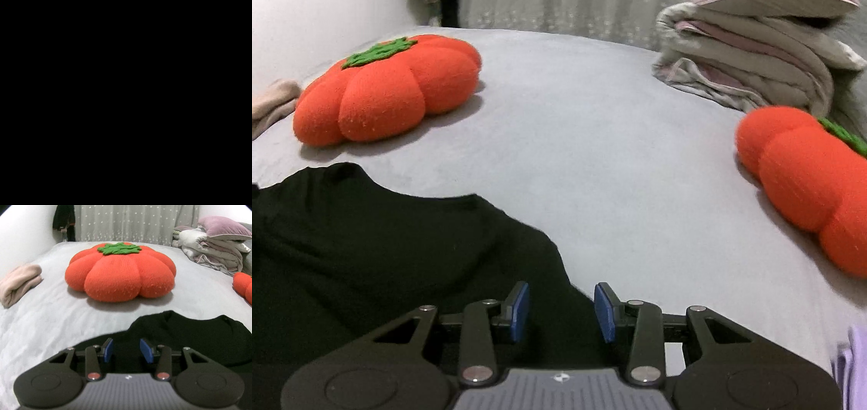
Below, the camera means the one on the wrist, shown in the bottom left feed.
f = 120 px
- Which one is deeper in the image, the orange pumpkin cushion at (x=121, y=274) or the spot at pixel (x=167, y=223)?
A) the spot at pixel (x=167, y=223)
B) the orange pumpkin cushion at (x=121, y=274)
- A)
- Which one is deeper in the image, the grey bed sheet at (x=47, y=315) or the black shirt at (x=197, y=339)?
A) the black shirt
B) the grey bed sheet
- B)
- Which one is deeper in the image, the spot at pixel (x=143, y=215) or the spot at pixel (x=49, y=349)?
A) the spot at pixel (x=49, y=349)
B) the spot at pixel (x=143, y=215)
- B)
